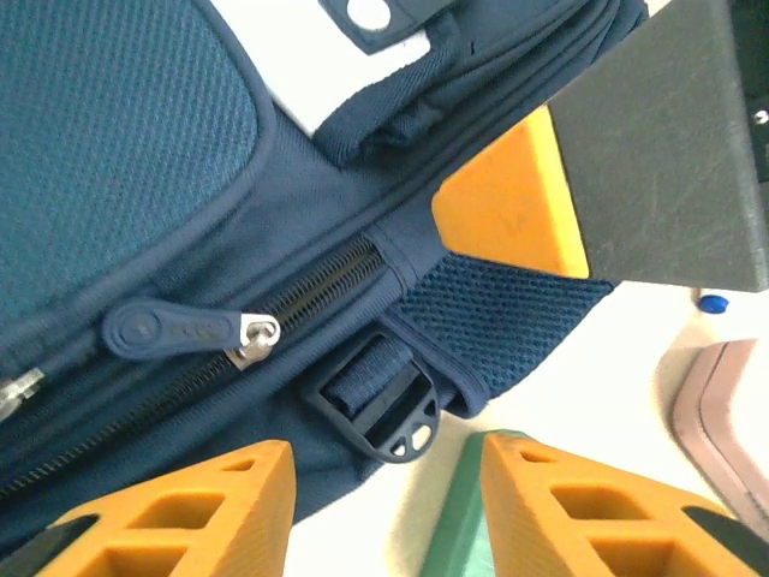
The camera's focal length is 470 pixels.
Question: Am I, at my fingertips, closer than 26 millimetres to the black strap buckle seen at (385,405)? True or false?
Answer: False.

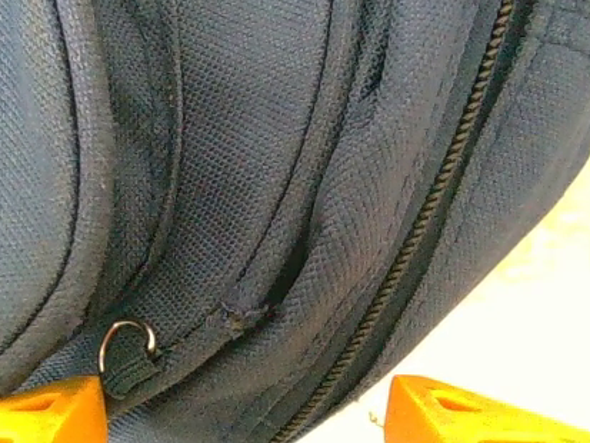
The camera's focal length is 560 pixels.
Question: Am I, at my fingertips, closer than 95 millimetres to the backpack seen at (262,117)? True or false?
Answer: True.

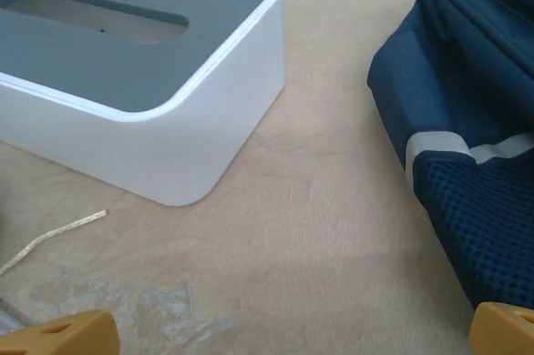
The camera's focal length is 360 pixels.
Question: Am I, at my fingertips, closer than 55 millimetres to the white-and-grey square plastic box seen at (136,76)? True or false?
Answer: False.

